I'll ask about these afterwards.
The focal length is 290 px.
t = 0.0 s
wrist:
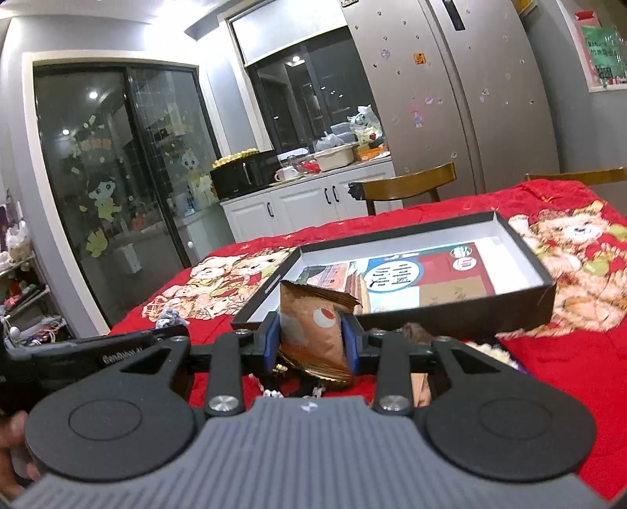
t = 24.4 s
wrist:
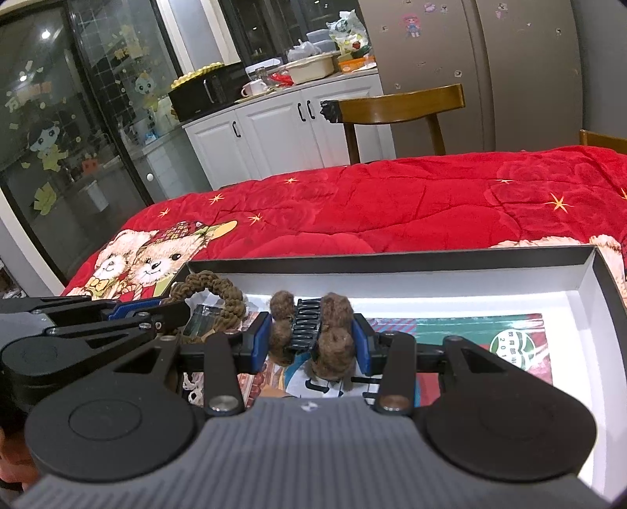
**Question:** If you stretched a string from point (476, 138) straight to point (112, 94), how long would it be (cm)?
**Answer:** The distance is about 205.1 cm.

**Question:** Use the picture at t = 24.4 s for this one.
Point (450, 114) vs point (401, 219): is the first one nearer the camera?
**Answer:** no

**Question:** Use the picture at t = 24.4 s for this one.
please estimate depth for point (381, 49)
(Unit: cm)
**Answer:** The camera is 91.3 cm from point (381, 49).

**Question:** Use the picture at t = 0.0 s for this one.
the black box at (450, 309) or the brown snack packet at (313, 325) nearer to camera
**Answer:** Pretty sure it's the brown snack packet.

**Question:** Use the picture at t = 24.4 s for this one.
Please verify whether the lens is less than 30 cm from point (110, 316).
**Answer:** yes

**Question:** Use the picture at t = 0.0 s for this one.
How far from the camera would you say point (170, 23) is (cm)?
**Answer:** About 177.1 cm from the camera.

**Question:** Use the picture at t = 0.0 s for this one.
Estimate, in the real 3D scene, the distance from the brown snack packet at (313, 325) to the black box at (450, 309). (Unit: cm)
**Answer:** It comes to 13.7 cm.

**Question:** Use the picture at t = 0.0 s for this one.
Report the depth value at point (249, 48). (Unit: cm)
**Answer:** Its depth is about 210.3 cm.

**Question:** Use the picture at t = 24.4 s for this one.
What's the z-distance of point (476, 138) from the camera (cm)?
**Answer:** 101.7 cm or so.

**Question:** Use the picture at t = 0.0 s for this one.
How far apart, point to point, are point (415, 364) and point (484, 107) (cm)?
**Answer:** Somewhere around 149.2 cm.

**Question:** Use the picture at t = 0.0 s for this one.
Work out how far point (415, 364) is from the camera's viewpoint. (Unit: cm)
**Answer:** Point (415, 364) sits about 8.5 cm away.

